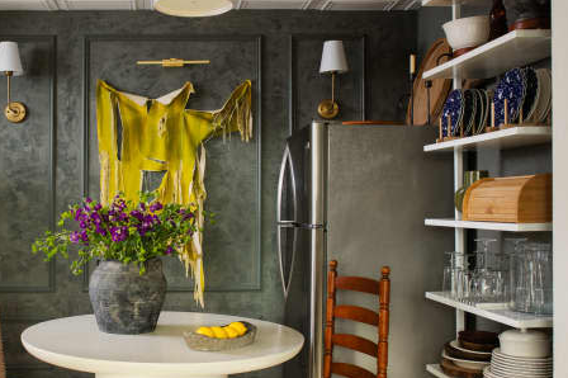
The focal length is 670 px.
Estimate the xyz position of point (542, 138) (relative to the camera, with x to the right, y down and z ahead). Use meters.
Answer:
(0.93, -0.18, 2.61)

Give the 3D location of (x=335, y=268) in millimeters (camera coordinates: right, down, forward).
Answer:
(232, 367, 3120)

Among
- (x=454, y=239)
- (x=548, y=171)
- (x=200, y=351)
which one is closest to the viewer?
(x=200, y=351)

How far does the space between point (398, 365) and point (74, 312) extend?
2.04 metres

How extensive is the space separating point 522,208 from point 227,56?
242cm

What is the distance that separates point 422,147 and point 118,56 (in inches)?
78.4

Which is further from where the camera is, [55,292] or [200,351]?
[55,292]

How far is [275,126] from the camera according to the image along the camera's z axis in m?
4.30

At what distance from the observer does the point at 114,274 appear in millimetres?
2510

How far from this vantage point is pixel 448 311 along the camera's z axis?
335cm

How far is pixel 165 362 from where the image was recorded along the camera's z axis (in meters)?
2.16

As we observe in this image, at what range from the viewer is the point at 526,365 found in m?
2.41

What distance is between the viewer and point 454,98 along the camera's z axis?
9.84 feet

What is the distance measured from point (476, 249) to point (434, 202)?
33 centimetres

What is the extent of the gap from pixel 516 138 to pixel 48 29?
2.91 meters

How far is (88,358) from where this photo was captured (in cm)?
215

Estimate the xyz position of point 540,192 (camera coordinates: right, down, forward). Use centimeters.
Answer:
(85, 2, 238)

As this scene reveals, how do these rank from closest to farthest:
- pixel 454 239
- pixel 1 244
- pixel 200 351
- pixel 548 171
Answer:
pixel 200 351 → pixel 548 171 → pixel 454 239 → pixel 1 244

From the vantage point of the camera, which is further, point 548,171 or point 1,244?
point 1,244

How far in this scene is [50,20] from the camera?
4.14 m

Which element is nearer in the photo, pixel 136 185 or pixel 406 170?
pixel 406 170

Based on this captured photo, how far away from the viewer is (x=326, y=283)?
333cm

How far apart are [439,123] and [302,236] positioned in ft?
2.88
